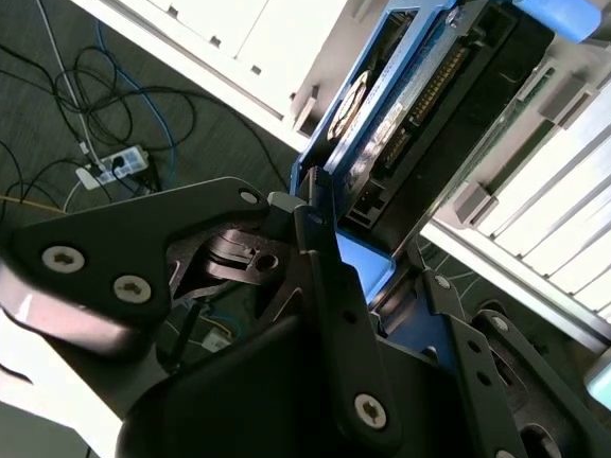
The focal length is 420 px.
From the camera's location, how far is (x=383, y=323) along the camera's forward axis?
13.0 cm

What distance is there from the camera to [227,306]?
4.885 ft

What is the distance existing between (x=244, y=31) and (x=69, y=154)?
3.630 ft

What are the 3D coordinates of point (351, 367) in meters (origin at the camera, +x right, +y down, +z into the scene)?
(0.008, 0.024, 0.072)

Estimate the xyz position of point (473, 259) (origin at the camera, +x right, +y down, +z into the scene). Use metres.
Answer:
(0.174, 0.031, 0.433)

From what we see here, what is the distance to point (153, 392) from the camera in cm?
6.1

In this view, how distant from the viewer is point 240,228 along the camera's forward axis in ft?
0.347

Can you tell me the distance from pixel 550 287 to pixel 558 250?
4.8cm

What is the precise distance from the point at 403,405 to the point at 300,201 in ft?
0.223

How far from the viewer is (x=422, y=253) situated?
139.3 cm

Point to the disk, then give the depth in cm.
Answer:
(419, 104), 12.4 cm

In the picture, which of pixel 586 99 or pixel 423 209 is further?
pixel 586 99

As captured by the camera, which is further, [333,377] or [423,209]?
[423,209]

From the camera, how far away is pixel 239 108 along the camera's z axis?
0.367 metres

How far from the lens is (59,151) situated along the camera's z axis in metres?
1.225

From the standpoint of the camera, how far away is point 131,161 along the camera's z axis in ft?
4.000

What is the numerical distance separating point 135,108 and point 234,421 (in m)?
1.250

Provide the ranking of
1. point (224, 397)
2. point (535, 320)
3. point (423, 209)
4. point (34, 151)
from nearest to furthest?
point (224, 397) → point (423, 209) → point (34, 151) → point (535, 320)
